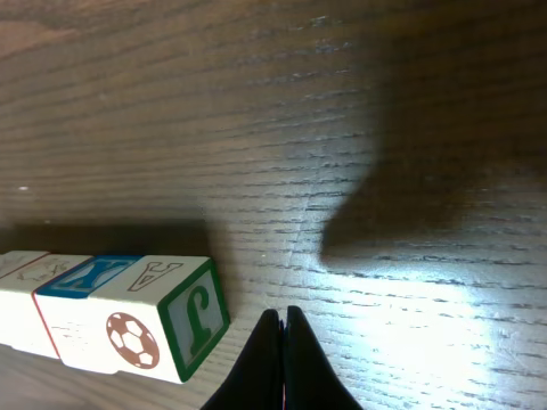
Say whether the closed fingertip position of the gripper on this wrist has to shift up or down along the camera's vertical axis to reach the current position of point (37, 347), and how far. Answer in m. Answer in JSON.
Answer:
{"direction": "down", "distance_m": 0.020}

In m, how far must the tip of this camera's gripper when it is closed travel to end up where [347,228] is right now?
0.036

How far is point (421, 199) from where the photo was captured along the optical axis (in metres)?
0.093

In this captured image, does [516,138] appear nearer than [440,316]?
Yes

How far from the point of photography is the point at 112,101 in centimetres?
12.4

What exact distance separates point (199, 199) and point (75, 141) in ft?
0.186

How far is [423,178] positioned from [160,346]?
0.289ft

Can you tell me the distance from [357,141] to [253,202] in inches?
1.46

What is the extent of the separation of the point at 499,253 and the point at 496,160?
0.023 meters

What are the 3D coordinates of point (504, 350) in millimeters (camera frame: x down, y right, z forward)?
(39, 61, 97)

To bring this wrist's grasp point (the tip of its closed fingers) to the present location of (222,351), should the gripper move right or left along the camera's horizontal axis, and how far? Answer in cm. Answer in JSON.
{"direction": "left", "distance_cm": 2.0}

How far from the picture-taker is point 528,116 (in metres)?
0.077

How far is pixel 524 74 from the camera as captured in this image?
0.075 meters

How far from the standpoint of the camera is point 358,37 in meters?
0.086

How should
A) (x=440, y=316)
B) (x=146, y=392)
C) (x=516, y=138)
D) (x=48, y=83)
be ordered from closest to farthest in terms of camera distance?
(x=516, y=138) → (x=440, y=316) → (x=48, y=83) → (x=146, y=392)

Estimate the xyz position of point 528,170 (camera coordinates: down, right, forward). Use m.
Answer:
(-0.008, 0.056, 0.081)

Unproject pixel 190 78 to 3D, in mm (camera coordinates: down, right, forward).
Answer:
(-37, -24, 108)

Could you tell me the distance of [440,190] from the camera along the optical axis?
90mm

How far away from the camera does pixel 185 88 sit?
110 mm

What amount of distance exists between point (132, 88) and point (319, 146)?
6.5cm

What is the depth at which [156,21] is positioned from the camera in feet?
0.350

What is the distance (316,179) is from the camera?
0.337ft

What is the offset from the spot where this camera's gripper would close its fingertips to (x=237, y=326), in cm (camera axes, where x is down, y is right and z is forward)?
(1.0, -1.4, 4.0)

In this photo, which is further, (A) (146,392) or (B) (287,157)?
(A) (146,392)

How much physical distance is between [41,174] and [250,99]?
105mm

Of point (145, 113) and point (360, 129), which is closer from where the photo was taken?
point (360, 129)

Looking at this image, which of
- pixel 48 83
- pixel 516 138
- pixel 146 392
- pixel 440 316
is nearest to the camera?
pixel 516 138
